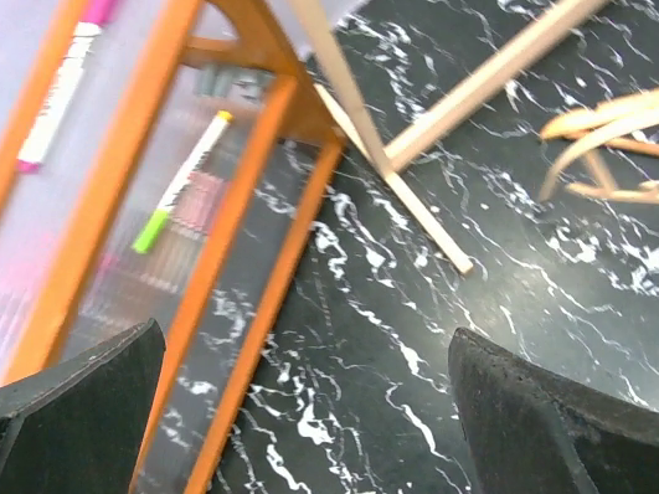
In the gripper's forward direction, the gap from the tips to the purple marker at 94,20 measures 22.9 centimetres.
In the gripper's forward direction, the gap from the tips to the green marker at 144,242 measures 20.5 centimetres.
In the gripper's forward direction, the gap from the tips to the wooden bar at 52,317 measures 7.1 centimetres.
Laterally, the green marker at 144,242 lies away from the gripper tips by 13.9 centimetres left.
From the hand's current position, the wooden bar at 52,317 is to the left.
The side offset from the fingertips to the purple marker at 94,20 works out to 13.2 centimetres left.
